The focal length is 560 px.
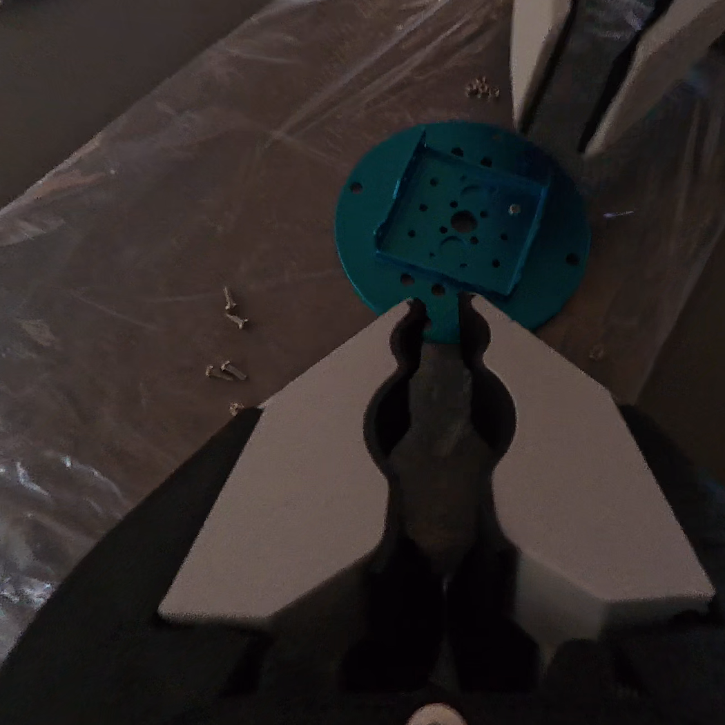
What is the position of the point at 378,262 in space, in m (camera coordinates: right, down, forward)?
(0.006, -0.031, 0.168)

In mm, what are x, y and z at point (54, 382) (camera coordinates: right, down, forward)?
(-77, 5, 159)

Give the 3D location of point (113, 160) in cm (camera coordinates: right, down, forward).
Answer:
(-7.2, -6.1, 18.0)

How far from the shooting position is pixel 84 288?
0.548 ft

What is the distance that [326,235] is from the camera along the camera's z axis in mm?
174

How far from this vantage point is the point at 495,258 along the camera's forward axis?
16.7cm

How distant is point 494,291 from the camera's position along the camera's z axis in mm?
162

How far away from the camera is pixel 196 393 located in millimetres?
158

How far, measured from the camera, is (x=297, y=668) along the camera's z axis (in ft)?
0.198

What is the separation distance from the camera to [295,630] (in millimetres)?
66

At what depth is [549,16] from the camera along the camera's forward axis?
0.124 meters

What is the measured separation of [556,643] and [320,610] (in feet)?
0.100

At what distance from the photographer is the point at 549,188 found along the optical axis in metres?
0.171
